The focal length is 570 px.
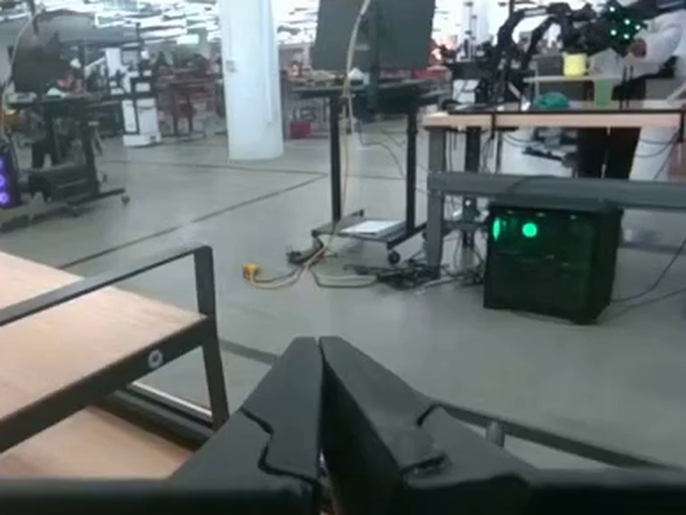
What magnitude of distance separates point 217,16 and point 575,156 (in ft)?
10.397

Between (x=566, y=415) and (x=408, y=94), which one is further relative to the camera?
(x=408, y=94)

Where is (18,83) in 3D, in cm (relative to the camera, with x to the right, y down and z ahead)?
(-267.5, -144.0, 439.2)

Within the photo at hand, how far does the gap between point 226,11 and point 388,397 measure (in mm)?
5181

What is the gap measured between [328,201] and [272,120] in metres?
0.982

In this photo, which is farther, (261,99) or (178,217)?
(261,99)

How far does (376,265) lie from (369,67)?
3.566ft

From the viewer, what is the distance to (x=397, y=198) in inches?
168.89

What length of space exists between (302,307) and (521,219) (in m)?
1.072

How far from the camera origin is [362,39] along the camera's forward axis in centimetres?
278.7

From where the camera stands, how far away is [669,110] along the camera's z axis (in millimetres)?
2522

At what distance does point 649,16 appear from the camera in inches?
104.09

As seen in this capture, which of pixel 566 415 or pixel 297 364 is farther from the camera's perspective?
pixel 566 415

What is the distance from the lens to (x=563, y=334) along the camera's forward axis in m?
2.512

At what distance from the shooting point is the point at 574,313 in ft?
8.698

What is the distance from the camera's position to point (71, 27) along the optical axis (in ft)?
15.116

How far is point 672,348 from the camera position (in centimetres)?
239.3

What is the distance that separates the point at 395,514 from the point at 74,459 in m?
0.410

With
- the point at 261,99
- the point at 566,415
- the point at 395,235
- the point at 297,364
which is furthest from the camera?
the point at 261,99

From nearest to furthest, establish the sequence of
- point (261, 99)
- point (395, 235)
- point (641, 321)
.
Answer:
point (641, 321) → point (395, 235) → point (261, 99)

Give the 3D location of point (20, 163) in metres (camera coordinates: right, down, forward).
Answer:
(-2.730, -0.802, 4.513)

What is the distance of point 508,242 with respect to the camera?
8.942 ft

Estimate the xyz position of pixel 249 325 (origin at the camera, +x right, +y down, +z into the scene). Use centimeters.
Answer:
(-44.0, 31.6, 263.9)
